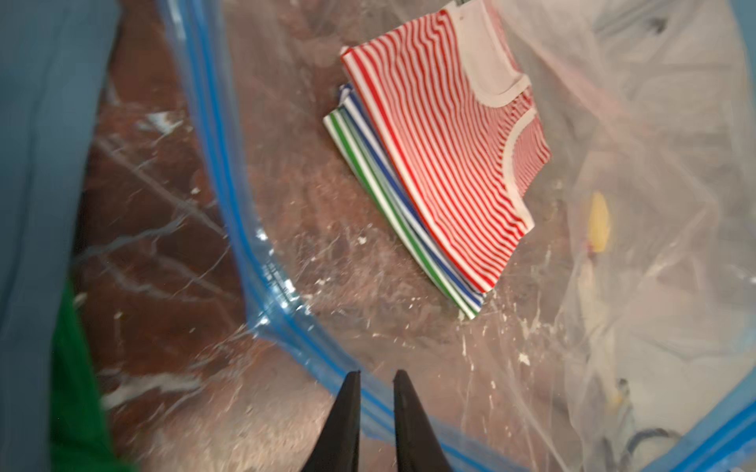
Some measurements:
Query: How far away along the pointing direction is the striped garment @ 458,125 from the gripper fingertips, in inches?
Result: 7.4 inches
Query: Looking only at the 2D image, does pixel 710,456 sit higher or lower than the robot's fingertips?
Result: lower
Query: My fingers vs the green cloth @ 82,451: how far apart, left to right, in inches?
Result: 4.1 inches to the left
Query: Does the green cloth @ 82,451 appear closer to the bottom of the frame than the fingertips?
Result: yes
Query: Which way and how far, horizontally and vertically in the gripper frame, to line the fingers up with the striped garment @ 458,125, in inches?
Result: 2.9 inches to the right; 2.5 inches up
